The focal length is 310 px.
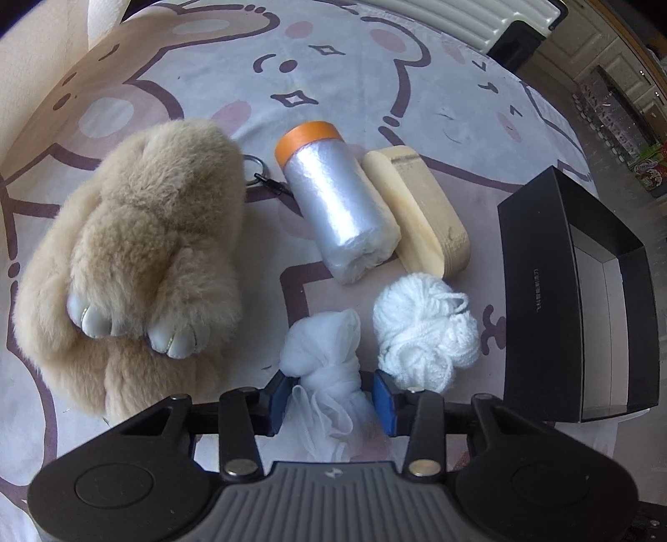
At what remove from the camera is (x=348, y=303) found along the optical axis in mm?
185

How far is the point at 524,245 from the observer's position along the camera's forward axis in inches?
7.84

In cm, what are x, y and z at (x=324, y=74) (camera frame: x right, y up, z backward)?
(-0.8, 21.2, -22.9)

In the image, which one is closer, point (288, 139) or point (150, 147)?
point (150, 147)

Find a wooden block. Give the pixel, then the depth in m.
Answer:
[421, 208], 0.163 m

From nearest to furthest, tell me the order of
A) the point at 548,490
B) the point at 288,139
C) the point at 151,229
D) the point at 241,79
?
the point at 548,490 < the point at 151,229 < the point at 288,139 < the point at 241,79

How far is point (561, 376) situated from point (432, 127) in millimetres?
231

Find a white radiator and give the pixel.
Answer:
(471, 21)

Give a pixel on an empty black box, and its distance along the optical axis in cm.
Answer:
[537,292], 18.1 cm

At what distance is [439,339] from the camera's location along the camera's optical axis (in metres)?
0.15

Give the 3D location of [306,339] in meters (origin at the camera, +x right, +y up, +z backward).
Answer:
(-0.012, -0.016, -0.143)

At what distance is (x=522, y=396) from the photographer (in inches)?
7.02

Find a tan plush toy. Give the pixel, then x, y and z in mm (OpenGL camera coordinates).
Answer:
(138, 246), at (-71, 21, -96)

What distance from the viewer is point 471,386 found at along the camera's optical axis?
0.19 metres

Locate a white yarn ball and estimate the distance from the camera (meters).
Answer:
(423, 333), 0.150 meters

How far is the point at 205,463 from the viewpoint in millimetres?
146

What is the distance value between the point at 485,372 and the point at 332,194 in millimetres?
158

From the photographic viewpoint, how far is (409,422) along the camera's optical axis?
104mm

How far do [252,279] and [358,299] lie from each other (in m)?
0.06

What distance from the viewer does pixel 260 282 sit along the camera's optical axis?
176 mm

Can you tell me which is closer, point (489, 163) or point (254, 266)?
point (254, 266)

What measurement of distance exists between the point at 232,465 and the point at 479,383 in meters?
0.18

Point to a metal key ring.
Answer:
[254, 171]
